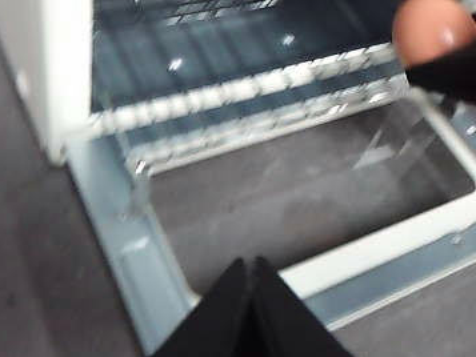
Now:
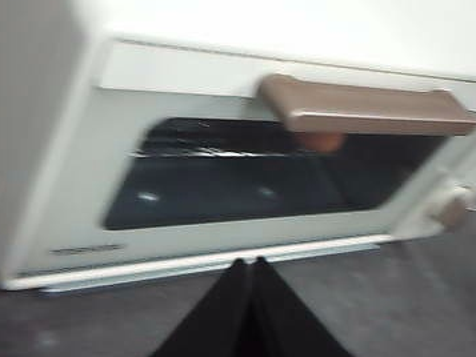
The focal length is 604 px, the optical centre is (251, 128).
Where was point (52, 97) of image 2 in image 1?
[31, 0]
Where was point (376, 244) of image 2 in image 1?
hidden
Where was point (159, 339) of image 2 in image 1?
[206, 188]
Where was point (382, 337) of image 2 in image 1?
[421, 158]
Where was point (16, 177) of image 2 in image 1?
[34, 74]
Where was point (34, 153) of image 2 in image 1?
[36, 52]
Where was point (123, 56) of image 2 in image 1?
out of view
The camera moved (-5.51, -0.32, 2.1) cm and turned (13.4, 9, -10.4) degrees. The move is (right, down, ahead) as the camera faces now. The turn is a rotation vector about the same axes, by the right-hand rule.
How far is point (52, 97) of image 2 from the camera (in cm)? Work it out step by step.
Same point in image 1: (31, 0)
Lens distortion: small
Corrected for the turn = (31, 0) rotated by (-13.4, -9, 10.4) degrees = (-59, 91)
Shift in x = -59 - 52 = -111 px
Pixels from centre = -59 - 251 = -310 px
Depth = (focal length × move right - pixels from centre × move ahead) / shift = (604 × (-5.51) - (-310) × 2.1) / (-111) = (-3328.04 - (-651)) / (-111) = -2677.04 / (-111) = 24.1 cm
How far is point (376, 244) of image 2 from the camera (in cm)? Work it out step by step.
Same point in image 1: hidden, so can't triangulate
Depth ≈ 49.5 cm
